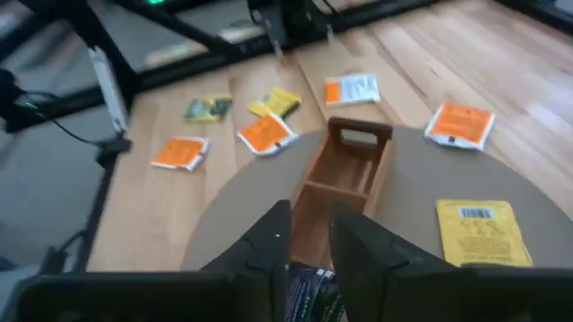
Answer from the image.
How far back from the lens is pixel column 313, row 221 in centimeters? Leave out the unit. 30.0
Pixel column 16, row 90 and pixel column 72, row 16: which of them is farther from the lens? pixel column 16, row 90
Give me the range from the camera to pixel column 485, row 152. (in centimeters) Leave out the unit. 32.7
